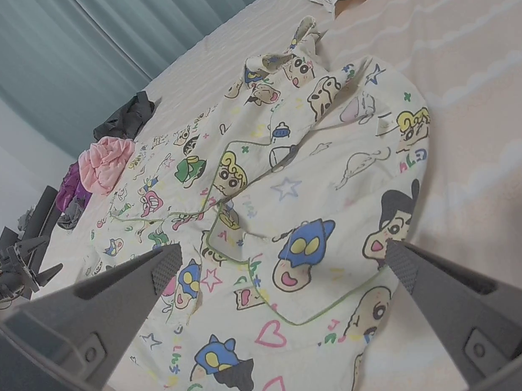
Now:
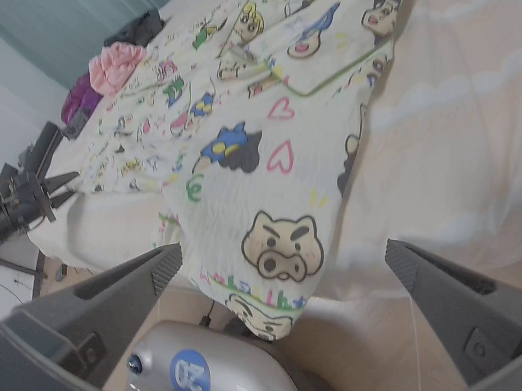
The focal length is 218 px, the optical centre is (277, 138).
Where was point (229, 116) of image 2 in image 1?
[218, 321]
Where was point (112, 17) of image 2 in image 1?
[105, 82]
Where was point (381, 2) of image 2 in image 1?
[390, 219]
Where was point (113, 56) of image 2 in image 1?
[102, 153]
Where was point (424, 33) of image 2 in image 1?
[440, 233]
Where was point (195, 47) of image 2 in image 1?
[179, 180]
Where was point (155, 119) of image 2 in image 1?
hidden
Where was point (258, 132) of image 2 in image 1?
[249, 360]
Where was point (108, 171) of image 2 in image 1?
hidden
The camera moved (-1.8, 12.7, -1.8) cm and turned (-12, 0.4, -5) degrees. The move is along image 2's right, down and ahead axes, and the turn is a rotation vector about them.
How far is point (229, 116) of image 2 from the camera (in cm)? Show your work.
Match in image 1: (218, 321)
Lens distortion: too large to triangulate
Depth ≈ 18.2 cm
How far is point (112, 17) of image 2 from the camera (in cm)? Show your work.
Match in image 1: (105, 82)
Lens distortion: too large to triangulate
Depth ≈ 141.8 cm
